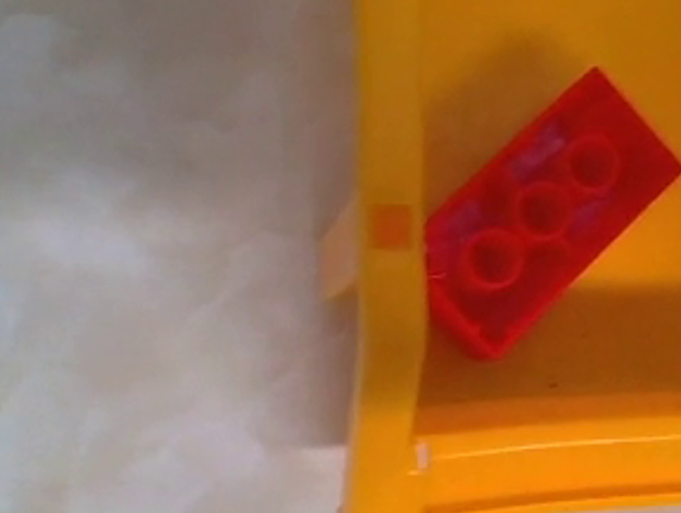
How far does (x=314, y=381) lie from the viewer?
21.9cm

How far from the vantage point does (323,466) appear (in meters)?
0.217

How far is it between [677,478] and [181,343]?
11.3 cm

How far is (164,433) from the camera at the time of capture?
0.213 m

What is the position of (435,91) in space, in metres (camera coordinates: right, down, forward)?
(0.023, -0.040, 0.229)

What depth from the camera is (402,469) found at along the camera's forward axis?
0.563ft

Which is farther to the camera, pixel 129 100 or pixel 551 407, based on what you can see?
pixel 129 100

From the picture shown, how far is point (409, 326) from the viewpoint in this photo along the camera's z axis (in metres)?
0.148

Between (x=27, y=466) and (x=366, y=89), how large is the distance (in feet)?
0.389

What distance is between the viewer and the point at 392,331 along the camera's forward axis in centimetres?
14.8

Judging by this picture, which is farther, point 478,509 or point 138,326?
point 138,326

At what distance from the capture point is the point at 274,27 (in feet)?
0.754

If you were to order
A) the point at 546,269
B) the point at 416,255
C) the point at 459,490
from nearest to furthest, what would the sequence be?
the point at 416,255, the point at 459,490, the point at 546,269

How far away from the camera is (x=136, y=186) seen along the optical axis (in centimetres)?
22.0

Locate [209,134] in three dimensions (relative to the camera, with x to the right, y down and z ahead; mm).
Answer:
(-30, -28, 224)

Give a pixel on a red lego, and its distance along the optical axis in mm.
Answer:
(551, 214), 210 mm

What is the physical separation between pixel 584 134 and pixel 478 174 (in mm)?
28
